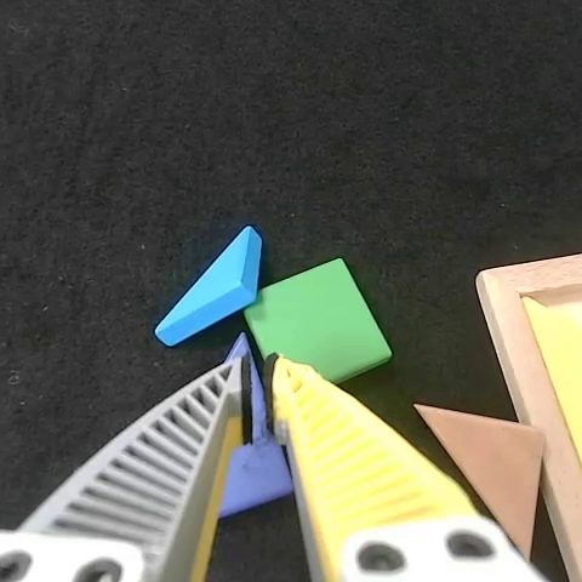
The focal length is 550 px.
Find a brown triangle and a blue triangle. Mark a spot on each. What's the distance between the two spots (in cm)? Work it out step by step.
Brown triangle: at (490, 461), depth ≈ 15.5 cm
Blue triangle: at (214, 296), depth ≈ 16.4 cm
Offset in the image plane ≈ 9.1 cm
Depth offset = 16.4 - 15.5 = 0.9 cm
Total distance = √(offset in the image plane² + depth offset²) = √(9.1² + 0.9²) = 9.1 cm
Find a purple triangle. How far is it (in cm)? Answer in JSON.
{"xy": [254, 475], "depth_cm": 14.9}
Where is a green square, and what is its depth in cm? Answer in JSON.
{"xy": [318, 320], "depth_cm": 16.7}
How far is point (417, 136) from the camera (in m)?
0.21
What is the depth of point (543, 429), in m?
0.16
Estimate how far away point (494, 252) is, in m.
0.19
